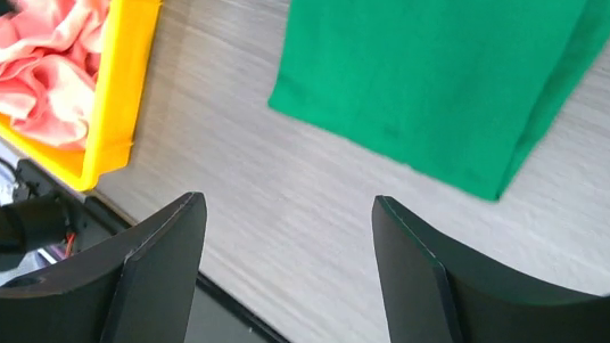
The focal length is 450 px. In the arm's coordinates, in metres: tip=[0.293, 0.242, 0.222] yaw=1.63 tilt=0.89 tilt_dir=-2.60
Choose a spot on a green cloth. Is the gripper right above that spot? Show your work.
Green cloth: at (450, 16)
Where the gripper would land: (431, 146)
Offset right in the picture ≈ 0.011 m
Offset up in the picture ≈ 0.090 m
Picture right, in the arm's axes = (cos(yaw), sin(yaw)) = (cos(1.63), sin(1.63)) = (-0.059, 0.998)
Picture up, in the arm's axes = (-sin(yaw), cos(yaw)) = (-0.998, -0.059)
Move = offset right · picture right + offset up · picture up = 0.011 · (-0.059, 0.998) + 0.090 · (-0.998, -0.059) = (-0.090, 0.006) m
New position = tip + move = (0.293, 0.242) + (-0.090, 0.006) = (0.203, 0.248) m
Length of the move = √((-0.090)² + 0.006²) = 0.090 m
Lined up (within 0.02 m)? 0.090 ≥ 0.02, so no
